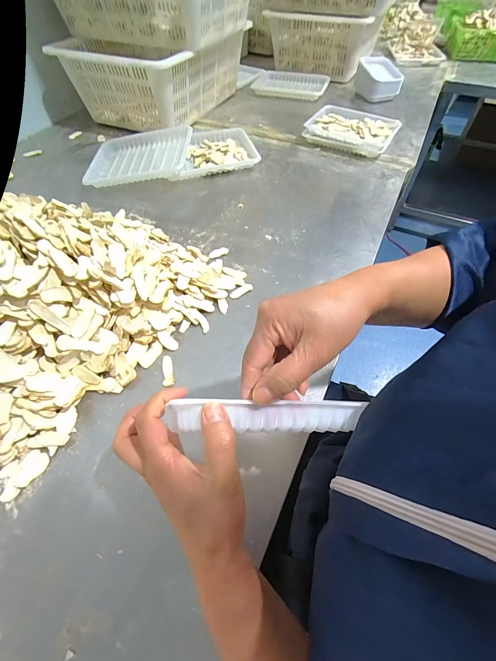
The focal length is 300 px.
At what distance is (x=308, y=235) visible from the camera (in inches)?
25.71

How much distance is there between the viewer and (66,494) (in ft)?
1.240

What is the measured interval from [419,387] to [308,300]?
0.103 m

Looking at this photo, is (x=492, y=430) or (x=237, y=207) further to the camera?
(x=237, y=207)

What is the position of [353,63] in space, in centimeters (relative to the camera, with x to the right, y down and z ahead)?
(41.7, -105.6, 120.5)

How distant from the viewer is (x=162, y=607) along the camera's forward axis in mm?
315

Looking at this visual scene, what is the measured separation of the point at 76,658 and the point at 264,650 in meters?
0.215

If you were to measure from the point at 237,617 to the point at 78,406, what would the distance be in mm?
342

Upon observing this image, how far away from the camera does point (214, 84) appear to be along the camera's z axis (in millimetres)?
1021

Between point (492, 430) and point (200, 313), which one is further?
point (200, 313)

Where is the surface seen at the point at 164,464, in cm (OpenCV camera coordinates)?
(-6.5, 10.5, 24.0)

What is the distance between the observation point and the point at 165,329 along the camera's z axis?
0.489 meters

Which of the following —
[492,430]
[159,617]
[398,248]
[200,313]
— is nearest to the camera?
[492,430]

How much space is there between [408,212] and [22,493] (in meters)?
2.020

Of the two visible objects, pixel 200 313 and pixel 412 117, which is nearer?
pixel 200 313

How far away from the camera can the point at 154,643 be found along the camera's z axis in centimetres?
29.8

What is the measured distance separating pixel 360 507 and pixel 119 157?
40.40 inches

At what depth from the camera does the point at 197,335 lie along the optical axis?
1.674 ft

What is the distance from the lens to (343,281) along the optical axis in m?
0.256

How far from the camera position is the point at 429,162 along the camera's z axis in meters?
2.313

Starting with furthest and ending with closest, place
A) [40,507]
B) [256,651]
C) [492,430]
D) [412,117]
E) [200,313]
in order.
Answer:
[412,117], [200,313], [40,507], [256,651], [492,430]

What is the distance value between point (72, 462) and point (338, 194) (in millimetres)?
760

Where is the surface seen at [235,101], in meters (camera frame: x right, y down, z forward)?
(-0.046, -0.849, 1.132)
